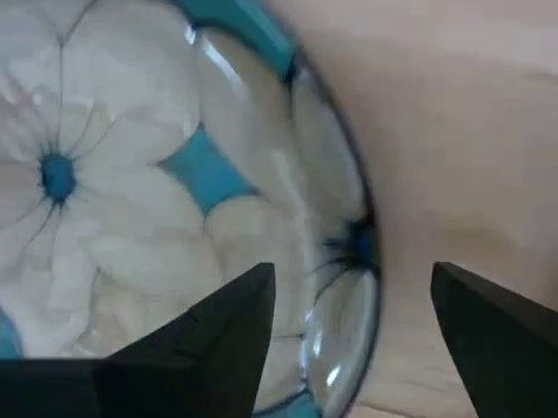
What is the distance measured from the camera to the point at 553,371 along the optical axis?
5.6 centimetres

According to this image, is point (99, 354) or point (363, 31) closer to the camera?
point (363, 31)

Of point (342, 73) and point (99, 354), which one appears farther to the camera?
point (99, 354)

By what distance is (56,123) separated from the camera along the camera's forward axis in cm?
14.5

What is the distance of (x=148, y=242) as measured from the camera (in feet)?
0.487

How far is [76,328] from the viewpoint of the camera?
0.553 feet

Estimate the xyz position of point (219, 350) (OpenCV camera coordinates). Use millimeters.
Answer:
(-10, 23, 63)

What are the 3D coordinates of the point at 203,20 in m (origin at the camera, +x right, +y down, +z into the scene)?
(-0.023, -0.059, 0.122)

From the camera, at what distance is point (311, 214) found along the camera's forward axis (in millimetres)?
128

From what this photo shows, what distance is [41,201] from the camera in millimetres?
157

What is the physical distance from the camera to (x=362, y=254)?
0.128 meters

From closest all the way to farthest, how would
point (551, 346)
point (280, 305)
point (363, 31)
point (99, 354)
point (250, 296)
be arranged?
1. point (551, 346)
2. point (250, 296)
3. point (363, 31)
4. point (280, 305)
5. point (99, 354)

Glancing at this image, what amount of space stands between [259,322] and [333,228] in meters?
0.050

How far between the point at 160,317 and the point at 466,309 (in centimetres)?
11.6

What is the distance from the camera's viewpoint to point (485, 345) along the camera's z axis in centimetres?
7.5

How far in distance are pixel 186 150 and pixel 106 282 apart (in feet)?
0.215

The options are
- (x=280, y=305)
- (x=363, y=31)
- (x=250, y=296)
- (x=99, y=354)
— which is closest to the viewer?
(x=250, y=296)

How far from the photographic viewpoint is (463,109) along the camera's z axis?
11.3 centimetres

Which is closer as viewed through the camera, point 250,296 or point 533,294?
point 250,296

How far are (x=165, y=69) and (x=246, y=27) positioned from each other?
3.1 cm

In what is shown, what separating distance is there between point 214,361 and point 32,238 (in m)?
0.136

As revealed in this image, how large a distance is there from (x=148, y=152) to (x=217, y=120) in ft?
0.095

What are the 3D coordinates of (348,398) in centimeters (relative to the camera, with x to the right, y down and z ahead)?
(2.6, 7.2, 14.1)
